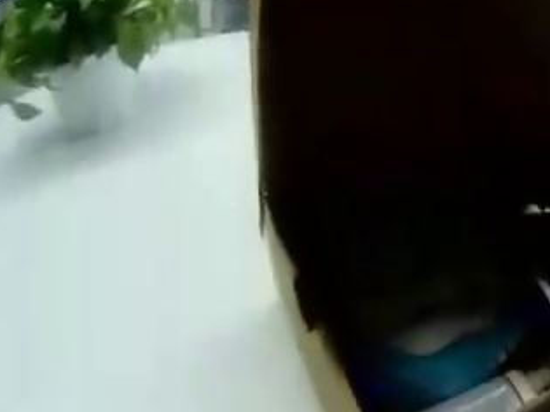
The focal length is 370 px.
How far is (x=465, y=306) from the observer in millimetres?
197

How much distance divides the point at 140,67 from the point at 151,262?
70.8 cm

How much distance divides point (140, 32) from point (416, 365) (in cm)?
49.4

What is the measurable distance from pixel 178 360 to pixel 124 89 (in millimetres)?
481

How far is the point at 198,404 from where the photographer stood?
20.4cm

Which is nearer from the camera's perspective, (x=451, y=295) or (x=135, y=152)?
(x=451, y=295)

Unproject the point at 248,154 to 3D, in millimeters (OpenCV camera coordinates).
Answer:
(-32, -60, 430)

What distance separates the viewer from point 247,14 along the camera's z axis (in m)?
2.664

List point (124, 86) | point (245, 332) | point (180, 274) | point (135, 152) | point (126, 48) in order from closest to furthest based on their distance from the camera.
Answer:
point (245, 332) < point (180, 274) < point (126, 48) < point (135, 152) < point (124, 86)

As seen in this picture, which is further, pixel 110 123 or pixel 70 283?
pixel 110 123

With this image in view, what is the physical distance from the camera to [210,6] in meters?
2.925

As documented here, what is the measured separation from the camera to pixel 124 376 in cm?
22.4

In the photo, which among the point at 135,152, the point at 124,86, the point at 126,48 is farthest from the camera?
the point at 124,86

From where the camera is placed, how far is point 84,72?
18.98 inches

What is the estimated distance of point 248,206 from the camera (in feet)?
1.155

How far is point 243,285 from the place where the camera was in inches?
10.87

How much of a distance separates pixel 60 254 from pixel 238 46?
2.311 feet

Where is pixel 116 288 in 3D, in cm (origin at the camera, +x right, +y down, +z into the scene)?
(-13.8, 6.3, 28.9)

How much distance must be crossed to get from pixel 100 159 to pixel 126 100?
147 millimetres

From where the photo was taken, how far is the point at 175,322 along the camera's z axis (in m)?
0.256

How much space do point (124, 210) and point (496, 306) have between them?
354 mm

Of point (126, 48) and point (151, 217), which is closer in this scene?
point (151, 217)

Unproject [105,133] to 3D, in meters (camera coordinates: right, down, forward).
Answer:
(-0.277, -0.123, 0.544)
